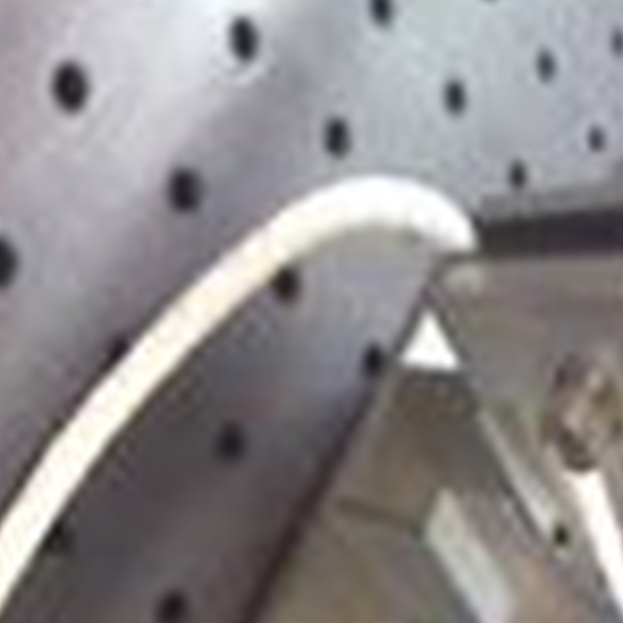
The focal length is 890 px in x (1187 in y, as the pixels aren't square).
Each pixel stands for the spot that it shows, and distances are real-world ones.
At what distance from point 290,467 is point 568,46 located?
0.361 ft

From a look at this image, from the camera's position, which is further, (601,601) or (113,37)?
(601,601)

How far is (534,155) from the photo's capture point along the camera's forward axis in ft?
0.666

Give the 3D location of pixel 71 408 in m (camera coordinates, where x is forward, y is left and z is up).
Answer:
(0.135, 0.038, -0.011)

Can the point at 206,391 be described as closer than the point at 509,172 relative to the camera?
Yes

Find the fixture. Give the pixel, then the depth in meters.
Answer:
[416, 551], 0.149 meters

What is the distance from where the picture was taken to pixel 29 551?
125 millimetres

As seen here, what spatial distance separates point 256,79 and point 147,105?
0.87 inches

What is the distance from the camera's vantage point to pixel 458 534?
148mm

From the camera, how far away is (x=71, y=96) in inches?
5.63

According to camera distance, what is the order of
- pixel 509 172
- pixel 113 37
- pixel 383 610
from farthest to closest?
pixel 509 172 → pixel 383 610 → pixel 113 37

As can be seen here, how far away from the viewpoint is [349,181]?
169 millimetres

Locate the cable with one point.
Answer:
[122, 399]

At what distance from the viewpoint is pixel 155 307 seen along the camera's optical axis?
14.4cm

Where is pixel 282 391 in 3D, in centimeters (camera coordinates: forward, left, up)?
(16.0, 0.5, -1.1)

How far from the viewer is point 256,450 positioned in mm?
157

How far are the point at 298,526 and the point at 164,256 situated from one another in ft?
0.153

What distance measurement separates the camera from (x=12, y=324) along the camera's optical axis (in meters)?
0.129

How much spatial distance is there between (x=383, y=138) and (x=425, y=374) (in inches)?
1.42
